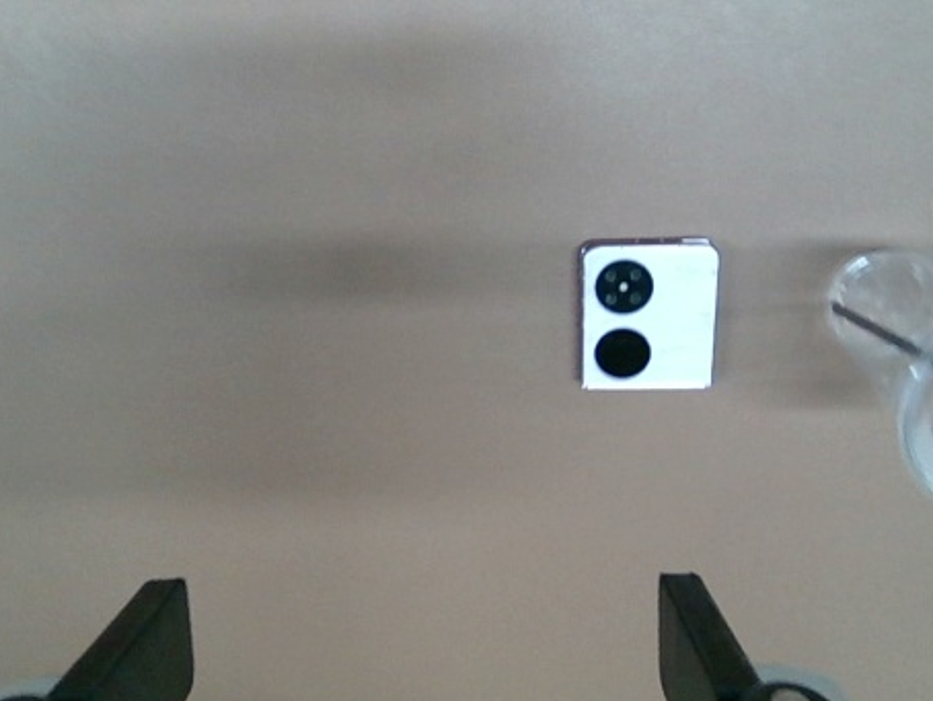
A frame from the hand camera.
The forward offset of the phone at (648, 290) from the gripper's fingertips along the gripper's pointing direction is 291 mm.
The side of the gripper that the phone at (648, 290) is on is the right.
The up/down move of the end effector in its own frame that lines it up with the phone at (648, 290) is 31 mm up.
